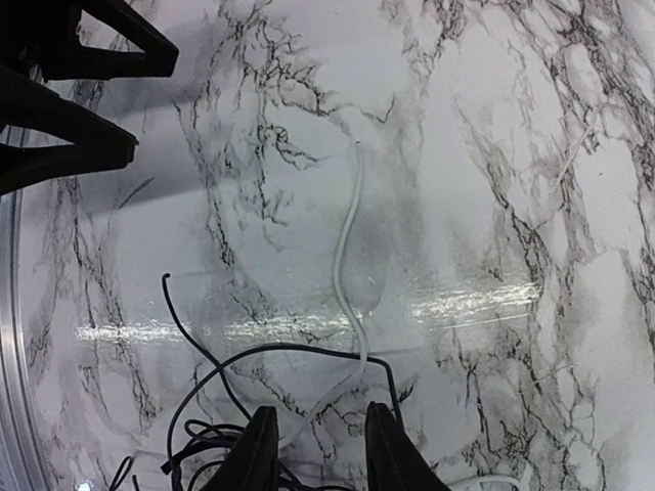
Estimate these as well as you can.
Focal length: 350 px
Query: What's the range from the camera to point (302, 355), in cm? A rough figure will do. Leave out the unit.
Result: 15
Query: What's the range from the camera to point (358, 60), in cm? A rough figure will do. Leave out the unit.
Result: 16
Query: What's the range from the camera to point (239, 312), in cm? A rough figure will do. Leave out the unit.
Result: 15
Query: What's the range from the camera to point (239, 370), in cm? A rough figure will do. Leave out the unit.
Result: 15
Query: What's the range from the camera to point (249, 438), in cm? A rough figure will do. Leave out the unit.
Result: 7
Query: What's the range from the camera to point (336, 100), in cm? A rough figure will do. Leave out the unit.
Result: 16
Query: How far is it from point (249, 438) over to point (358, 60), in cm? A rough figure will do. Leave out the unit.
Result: 17
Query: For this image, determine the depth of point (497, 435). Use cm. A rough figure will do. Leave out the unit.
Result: 13
